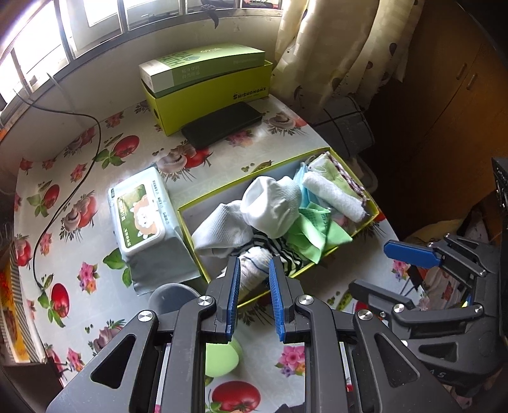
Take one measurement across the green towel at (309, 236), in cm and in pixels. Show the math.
True size ~ 6.7 cm
Opposite edges: (294, 250), (331, 219)
Size in the image = sqrt((331 - 294)**2 + (250 - 219)**2) = 48 px
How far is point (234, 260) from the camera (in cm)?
11.6
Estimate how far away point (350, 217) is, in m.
0.248
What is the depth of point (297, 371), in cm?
20.5
